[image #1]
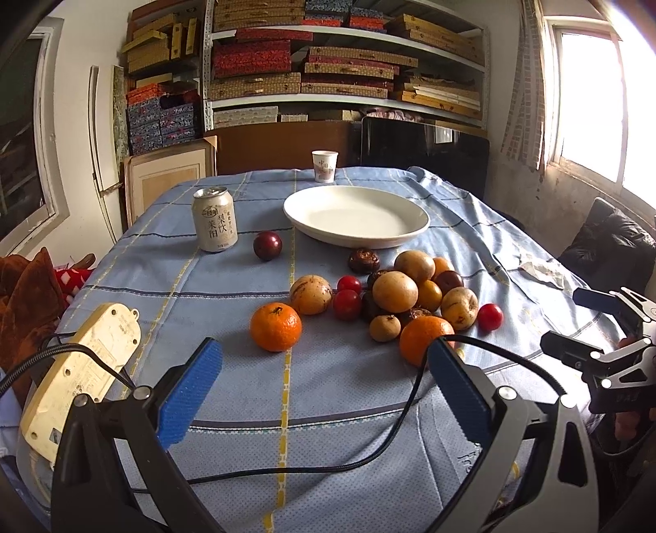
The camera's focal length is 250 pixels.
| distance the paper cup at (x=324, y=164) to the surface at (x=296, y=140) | 33.5 inches. |
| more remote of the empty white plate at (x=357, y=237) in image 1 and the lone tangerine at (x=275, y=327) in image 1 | The empty white plate. |
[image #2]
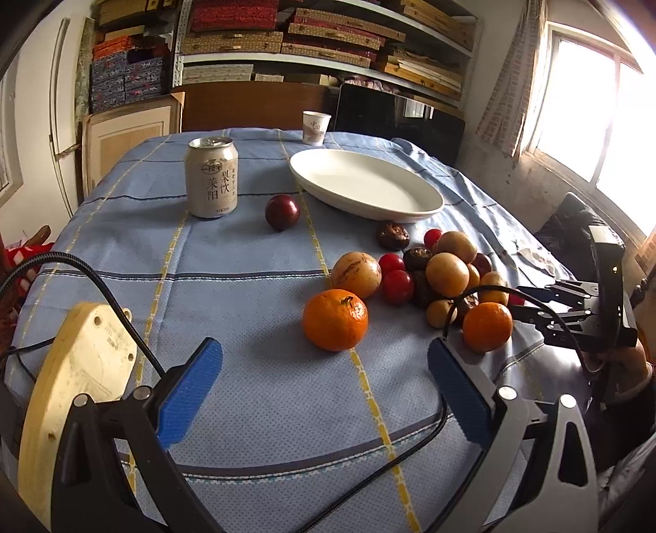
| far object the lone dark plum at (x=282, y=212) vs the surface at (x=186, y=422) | The lone dark plum at (x=282, y=212). |
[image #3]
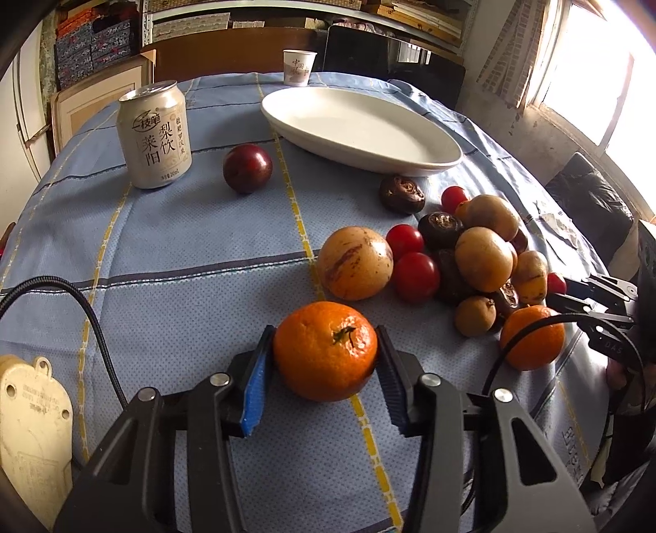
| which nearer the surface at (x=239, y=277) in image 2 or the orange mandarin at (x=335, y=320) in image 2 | The orange mandarin at (x=335, y=320) in image 2. |
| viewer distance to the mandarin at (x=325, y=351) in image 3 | 3.6 inches. |
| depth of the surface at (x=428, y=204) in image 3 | 9.0 inches. |
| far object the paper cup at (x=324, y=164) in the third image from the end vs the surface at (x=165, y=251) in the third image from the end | The paper cup at (x=324, y=164) in the third image from the end. |
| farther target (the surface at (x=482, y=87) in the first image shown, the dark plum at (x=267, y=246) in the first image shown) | The surface at (x=482, y=87) in the first image shown. |
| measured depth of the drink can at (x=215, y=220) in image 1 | 13.1 inches. |
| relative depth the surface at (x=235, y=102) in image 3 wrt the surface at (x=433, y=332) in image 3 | 7.6 inches. |
